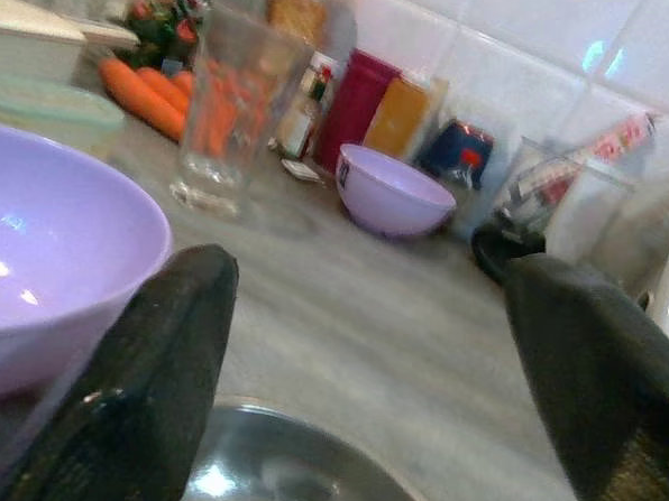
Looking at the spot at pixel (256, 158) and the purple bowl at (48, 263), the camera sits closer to the purple bowl at (48, 263).
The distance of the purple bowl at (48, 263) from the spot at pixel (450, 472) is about 21.2 centimeters.
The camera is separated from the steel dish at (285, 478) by 16.0 centimeters.
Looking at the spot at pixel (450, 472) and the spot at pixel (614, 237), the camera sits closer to the spot at pixel (450, 472).
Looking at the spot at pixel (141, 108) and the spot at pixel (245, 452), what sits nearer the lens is the spot at pixel (245, 452).
